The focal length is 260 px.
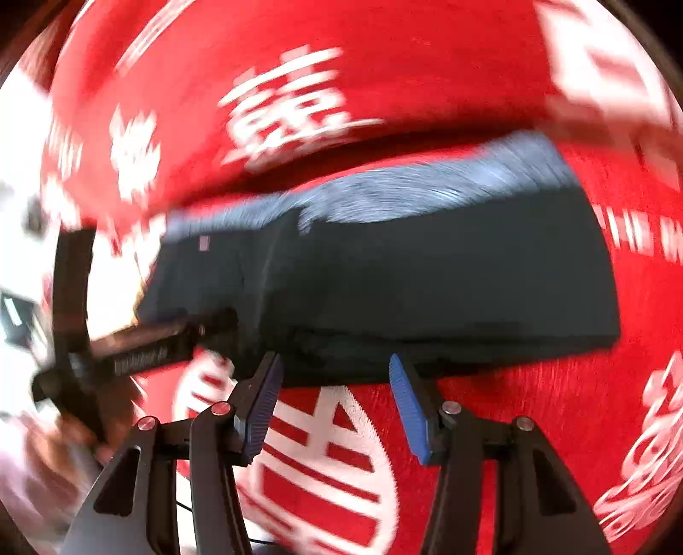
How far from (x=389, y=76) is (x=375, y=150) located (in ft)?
0.30

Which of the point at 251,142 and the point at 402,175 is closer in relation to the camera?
the point at 402,175

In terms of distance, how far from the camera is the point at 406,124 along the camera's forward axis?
8.28 inches

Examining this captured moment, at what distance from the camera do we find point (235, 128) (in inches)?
10.21

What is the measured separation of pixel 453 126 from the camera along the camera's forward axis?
0.20 meters

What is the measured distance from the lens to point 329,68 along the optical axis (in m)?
0.18

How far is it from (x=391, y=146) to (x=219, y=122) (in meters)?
0.21

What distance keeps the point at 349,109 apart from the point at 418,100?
2.65 inches

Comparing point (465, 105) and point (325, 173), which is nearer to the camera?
point (465, 105)

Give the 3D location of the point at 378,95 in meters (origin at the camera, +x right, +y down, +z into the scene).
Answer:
(0.038, -0.180, 0.192)

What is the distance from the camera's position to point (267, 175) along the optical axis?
32.1 centimetres

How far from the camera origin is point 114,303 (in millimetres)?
512

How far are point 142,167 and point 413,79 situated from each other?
451 mm

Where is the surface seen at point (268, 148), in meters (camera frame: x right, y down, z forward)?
(-0.081, -0.168, 0.271)

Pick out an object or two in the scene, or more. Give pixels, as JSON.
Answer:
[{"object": "grey patterned waistband", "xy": [427, 188]}]

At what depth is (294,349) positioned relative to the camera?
0.21 m

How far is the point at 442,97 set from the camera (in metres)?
0.17
